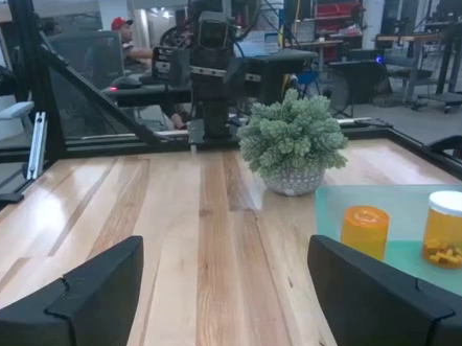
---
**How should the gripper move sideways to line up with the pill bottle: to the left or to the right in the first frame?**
right

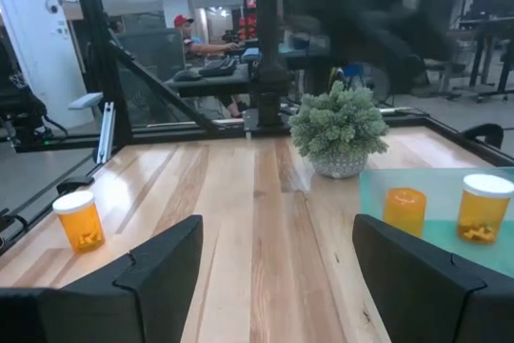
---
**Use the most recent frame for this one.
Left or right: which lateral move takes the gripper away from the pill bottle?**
left

